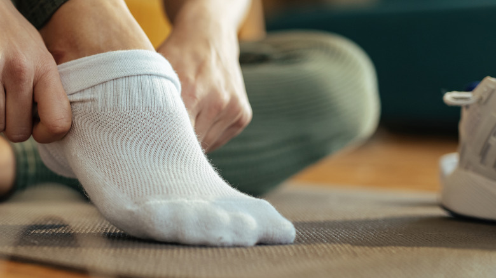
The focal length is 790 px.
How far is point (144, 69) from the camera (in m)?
0.618
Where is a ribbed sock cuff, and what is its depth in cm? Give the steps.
Position in the image: (114, 68)
Opposite edges: (60, 73), (169, 63)
Apparent span = sqrt((169 - 60)^2 + (73 - 63)^2) = 109 px
Real span ≈ 8.6 cm
Depth = focal length * real span / apparent span = 790 * 8.6 / 109 = 62.3 cm
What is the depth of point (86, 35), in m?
0.635
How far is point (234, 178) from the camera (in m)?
0.923
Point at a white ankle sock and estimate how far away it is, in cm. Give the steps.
Position in the image: (150, 157)
Opposite edges: (60, 67), (251, 244)
Apparent span = sqrt((251 - 60)^2 + (244 - 67)^2) = 260 px
Real span ≈ 19.7 cm
Depth = focal length * real span / apparent span = 790 * 19.7 / 260 = 59.9 cm
